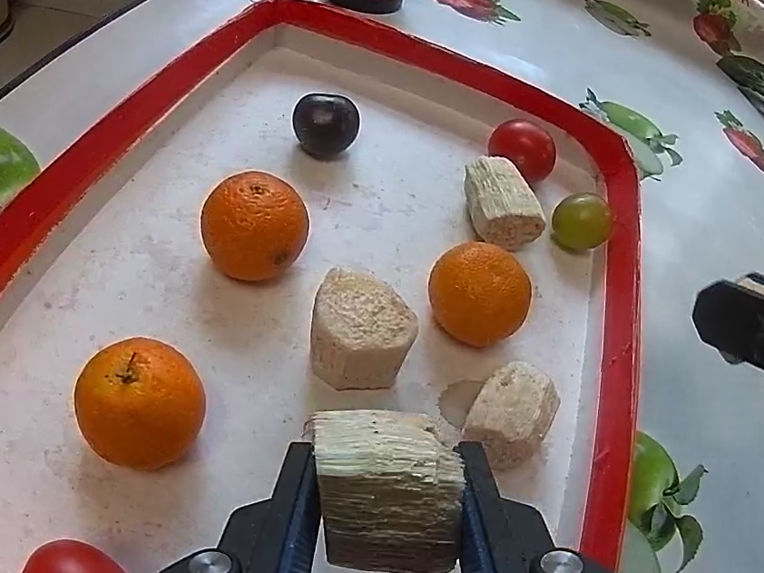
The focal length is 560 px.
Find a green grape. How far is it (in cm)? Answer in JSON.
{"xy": [580, 220], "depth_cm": 23.0}
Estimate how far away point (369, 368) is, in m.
0.163
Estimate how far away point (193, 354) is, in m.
0.169
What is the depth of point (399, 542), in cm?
10.0
